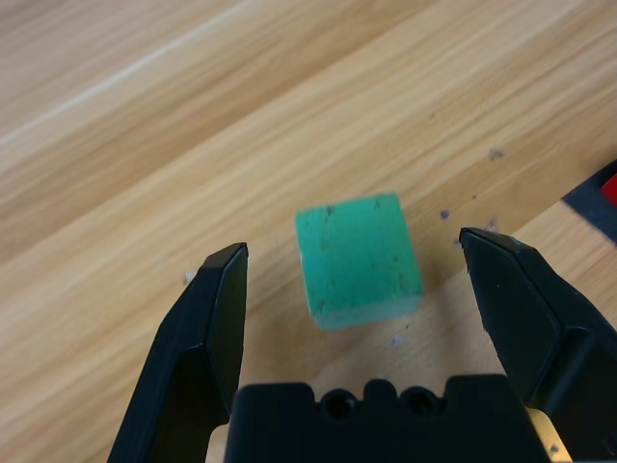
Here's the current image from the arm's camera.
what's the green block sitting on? It's on a wood-grain surface.
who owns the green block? I can't tell who owns it from a photo.
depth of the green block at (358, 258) 131 mm.
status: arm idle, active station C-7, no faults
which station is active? Station C-7
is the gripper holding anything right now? No, the jaws are open and don't appear to be gripping anything.
